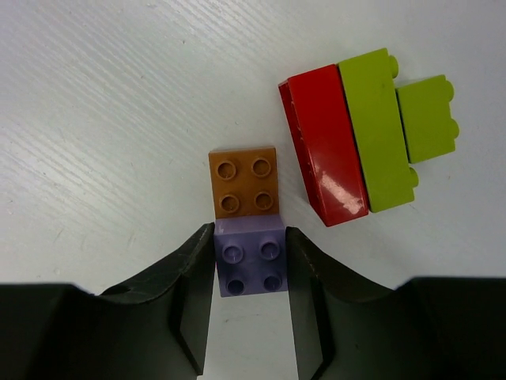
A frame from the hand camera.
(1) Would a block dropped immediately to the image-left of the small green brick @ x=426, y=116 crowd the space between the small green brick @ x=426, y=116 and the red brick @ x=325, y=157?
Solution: yes
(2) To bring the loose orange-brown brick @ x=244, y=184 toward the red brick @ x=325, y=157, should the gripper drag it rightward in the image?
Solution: yes
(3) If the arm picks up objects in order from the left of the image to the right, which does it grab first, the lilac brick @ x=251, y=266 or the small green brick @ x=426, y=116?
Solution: the lilac brick
